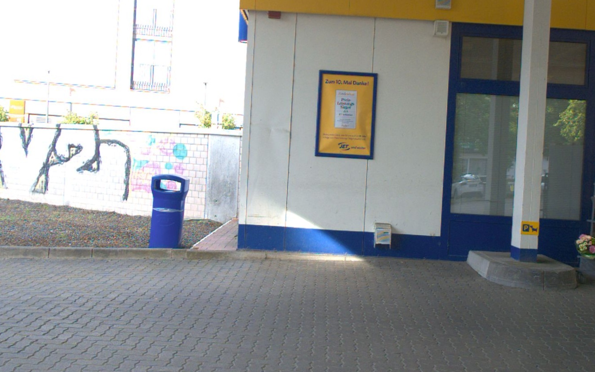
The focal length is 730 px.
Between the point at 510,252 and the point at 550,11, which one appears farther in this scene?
the point at 510,252

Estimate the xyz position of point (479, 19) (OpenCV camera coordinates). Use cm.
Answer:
(229, -200, 906)

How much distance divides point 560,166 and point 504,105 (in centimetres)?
104

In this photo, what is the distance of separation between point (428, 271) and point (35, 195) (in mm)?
11948

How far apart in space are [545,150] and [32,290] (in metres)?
6.30

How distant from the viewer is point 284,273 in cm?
831

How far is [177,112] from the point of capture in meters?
39.8

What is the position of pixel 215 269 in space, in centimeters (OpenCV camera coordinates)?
(-95, 93, 854)

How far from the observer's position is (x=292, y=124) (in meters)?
9.22

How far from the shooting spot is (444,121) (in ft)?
30.2

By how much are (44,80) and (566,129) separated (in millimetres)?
34017

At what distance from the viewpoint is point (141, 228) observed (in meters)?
12.2

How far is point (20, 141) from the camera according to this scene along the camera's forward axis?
18.0 m

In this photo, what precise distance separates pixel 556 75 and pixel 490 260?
2.56m

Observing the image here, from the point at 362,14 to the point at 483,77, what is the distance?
68.9 inches

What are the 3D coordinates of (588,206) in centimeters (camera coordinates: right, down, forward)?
(371, 25, 918)

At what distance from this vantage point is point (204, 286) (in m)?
7.67

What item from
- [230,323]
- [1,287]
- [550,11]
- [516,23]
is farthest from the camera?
[516,23]

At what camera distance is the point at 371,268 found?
8.76 metres

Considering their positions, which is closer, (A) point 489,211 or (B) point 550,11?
(B) point 550,11

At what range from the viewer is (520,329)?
6247mm

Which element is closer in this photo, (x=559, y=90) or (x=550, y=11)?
(x=550, y=11)

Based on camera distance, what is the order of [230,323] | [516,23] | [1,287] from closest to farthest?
[230,323] → [1,287] → [516,23]
